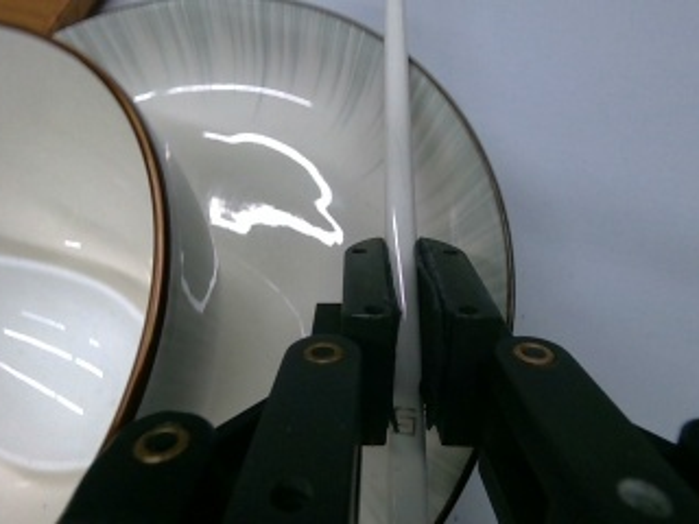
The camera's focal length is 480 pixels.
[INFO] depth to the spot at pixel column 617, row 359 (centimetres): 12
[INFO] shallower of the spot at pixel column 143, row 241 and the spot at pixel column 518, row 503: spot at pixel column 518, row 503
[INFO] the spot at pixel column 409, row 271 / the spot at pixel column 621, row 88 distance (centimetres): 11
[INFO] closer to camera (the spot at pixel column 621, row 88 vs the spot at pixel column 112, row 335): spot at pixel column 112, row 335
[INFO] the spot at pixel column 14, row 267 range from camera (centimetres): 11
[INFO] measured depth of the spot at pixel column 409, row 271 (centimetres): 9
